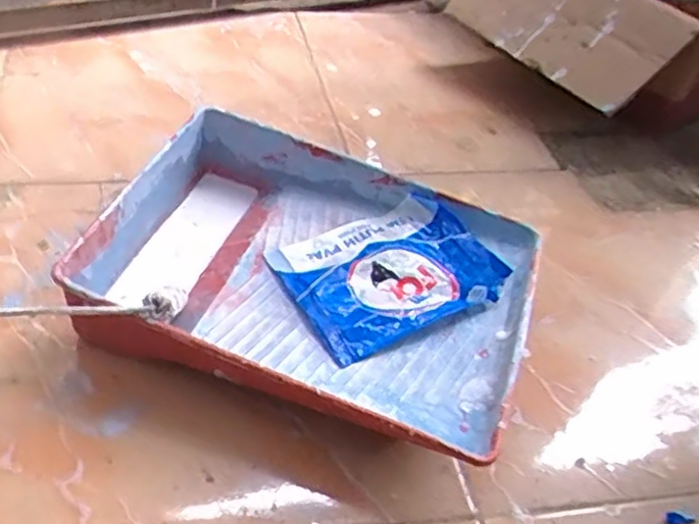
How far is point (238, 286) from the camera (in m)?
0.586
